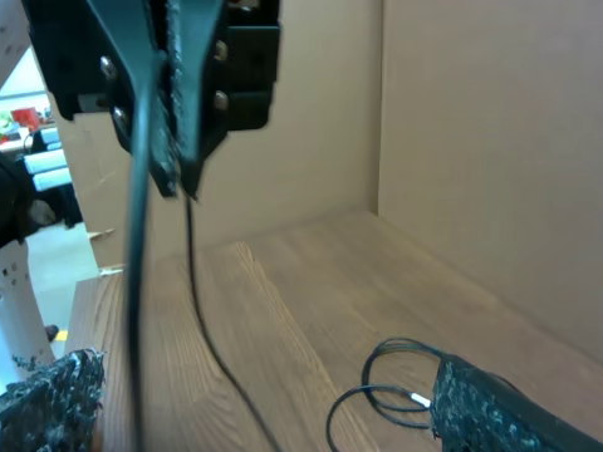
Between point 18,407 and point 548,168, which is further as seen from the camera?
point 548,168

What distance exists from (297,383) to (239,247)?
1.588ft

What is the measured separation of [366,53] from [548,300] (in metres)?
0.693

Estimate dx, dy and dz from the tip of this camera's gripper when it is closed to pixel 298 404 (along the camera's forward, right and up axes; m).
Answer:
(0.511, 0.001, -0.231)

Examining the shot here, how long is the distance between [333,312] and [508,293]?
0.325 m

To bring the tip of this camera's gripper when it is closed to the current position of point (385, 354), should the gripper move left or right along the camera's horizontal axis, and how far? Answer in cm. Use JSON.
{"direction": "right", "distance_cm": 14.5}

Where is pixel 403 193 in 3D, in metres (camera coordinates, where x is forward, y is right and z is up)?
(1.043, 0.254, 0.081)

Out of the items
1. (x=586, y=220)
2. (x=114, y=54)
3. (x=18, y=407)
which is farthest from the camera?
(x=586, y=220)

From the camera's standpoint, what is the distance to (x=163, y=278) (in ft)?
3.095

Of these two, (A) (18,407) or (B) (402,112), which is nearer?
(A) (18,407)

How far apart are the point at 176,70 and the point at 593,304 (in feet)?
2.346

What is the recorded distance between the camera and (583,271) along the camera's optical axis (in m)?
0.642

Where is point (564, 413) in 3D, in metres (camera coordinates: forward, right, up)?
(0.578, 0.357, -0.255)

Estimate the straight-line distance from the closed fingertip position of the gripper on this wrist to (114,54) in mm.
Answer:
113

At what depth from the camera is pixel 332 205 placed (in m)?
1.180

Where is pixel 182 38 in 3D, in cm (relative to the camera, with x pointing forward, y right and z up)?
(13.3, -4.0, 6.3)

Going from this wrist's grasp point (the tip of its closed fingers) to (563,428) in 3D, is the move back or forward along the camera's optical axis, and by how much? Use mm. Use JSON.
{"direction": "back", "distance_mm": 30}

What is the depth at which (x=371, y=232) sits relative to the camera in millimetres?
1091

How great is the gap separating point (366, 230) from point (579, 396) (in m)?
0.598

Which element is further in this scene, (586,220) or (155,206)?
(155,206)

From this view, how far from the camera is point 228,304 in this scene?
838 millimetres

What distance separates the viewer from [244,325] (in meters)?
0.776

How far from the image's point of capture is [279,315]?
2.623 feet

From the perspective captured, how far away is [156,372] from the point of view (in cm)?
67.5

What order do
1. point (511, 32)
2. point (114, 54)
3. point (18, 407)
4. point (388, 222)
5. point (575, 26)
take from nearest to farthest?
point (18, 407), point (114, 54), point (575, 26), point (511, 32), point (388, 222)

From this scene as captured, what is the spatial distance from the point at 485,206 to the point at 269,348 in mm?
484

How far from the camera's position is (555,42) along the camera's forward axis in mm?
612
